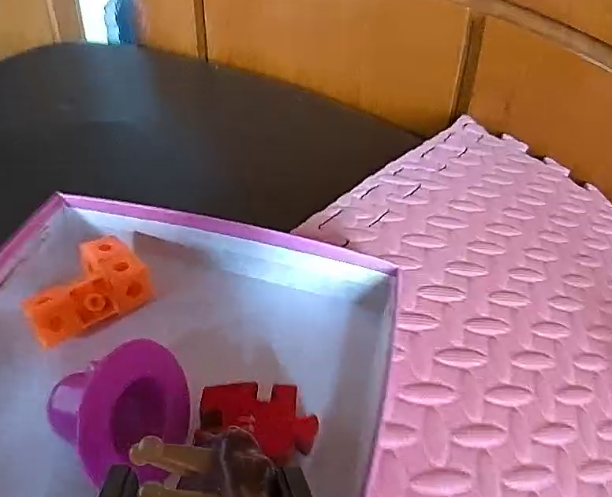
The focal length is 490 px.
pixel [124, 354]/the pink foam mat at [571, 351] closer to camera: pixel [124, 354]
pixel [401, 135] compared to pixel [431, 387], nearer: pixel [431, 387]
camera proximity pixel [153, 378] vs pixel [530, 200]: pixel [153, 378]
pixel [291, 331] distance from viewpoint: 8.7 inches
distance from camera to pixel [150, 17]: 27.6 inches
